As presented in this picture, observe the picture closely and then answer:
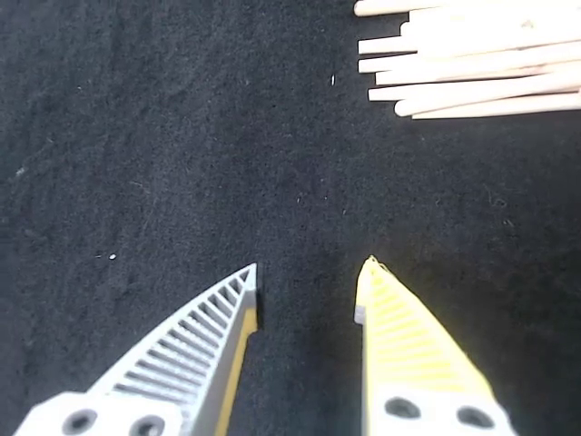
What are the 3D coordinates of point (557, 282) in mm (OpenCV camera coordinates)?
(89, 23, 134)

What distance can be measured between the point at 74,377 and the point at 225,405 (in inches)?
3.63

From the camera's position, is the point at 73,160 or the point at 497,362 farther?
the point at 73,160

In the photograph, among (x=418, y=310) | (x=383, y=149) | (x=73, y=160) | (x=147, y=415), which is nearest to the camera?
(x=147, y=415)

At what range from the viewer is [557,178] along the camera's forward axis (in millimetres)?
140

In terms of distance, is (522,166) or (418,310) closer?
(418,310)

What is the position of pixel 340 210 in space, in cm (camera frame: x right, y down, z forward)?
(2.2, -0.1, 15.3)

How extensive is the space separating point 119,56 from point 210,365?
0.499ft

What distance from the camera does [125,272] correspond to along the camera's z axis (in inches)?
6.49

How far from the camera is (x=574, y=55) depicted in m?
0.14

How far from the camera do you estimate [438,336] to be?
9.1cm

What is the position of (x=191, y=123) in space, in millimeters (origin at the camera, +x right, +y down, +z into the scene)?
(-37, -37, 173)

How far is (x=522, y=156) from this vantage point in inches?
5.66

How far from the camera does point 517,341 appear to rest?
0.435ft

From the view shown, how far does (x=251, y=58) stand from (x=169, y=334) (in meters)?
0.12

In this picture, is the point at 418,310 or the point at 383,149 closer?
the point at 418,310

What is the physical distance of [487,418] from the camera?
69mm

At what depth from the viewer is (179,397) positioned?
0.08 m

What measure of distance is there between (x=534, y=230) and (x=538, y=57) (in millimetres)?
60

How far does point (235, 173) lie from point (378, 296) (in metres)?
0.08

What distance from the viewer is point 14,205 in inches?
7.15

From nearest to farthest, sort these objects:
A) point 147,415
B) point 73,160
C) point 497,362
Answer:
point 147,415 → point 497,362 → point 73,160

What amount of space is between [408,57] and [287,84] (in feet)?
0.16
